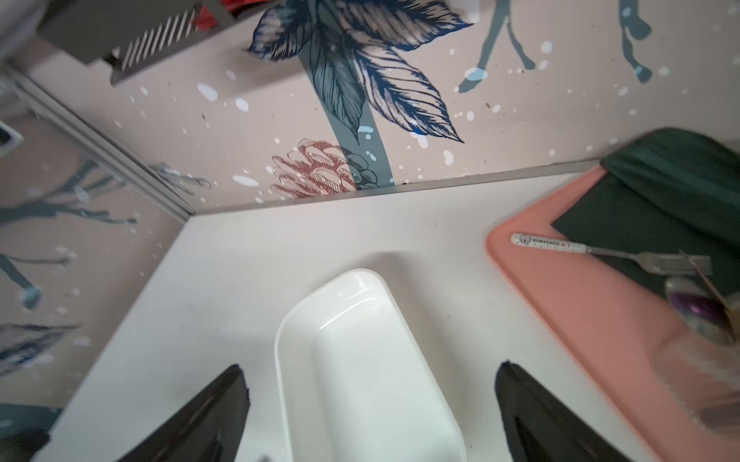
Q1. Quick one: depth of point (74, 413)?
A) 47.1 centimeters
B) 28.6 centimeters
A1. A

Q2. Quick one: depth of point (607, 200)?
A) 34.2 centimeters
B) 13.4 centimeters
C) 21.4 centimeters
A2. A

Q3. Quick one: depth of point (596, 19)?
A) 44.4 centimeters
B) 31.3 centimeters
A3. B

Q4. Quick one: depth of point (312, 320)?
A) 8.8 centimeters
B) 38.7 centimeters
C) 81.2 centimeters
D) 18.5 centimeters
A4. B

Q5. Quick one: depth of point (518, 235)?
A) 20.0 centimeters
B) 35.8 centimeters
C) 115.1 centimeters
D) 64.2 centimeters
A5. B

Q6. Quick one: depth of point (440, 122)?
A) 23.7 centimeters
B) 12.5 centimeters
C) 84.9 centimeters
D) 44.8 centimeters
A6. D

